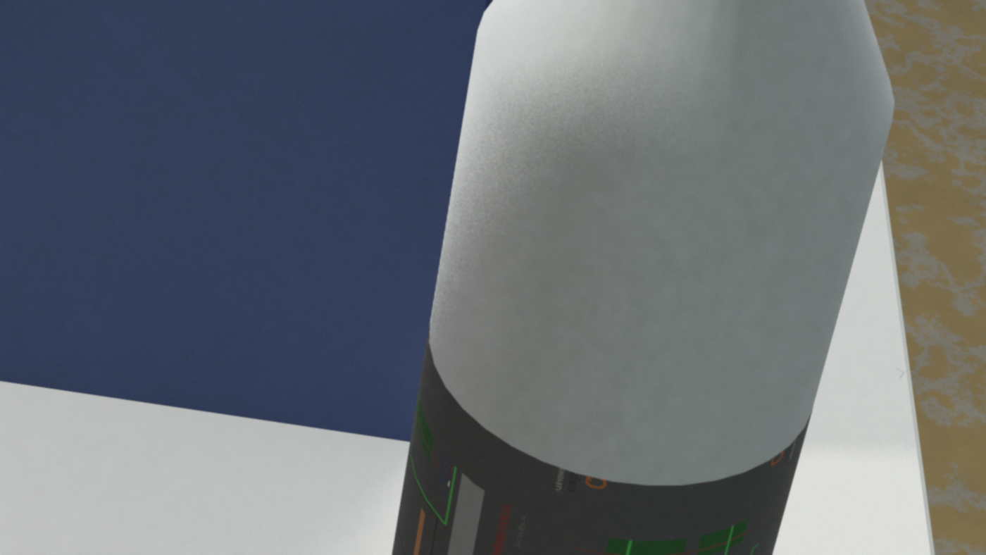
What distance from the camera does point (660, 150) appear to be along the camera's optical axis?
53.0cm

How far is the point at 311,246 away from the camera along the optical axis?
2.546ft

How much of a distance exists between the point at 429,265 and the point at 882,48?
195.5 cm

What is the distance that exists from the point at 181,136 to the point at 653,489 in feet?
0.757

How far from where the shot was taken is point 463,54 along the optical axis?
73.5cm

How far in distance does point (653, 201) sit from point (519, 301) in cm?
4.3

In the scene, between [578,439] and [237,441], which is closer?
[578,439]

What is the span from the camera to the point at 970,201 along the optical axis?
2.485 m

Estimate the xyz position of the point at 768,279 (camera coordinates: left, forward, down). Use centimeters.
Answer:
(-5.6, 55.0, 0.1)

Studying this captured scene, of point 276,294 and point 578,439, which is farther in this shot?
point 276,294

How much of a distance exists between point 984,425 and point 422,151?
1.537 metres

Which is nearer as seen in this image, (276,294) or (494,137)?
(494,137)

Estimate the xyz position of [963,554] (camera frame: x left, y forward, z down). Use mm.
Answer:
(-362, 2092, 213)

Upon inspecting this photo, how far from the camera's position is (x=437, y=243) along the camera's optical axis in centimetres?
77.3

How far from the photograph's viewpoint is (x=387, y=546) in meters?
0.779

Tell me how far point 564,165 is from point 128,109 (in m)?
0.244

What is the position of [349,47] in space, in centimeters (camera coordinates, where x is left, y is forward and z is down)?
(3.9, 73.6, -6.2)

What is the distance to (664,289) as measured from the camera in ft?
1.792

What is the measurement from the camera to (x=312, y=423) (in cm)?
81.5

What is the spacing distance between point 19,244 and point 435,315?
221 mm

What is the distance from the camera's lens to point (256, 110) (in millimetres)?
750
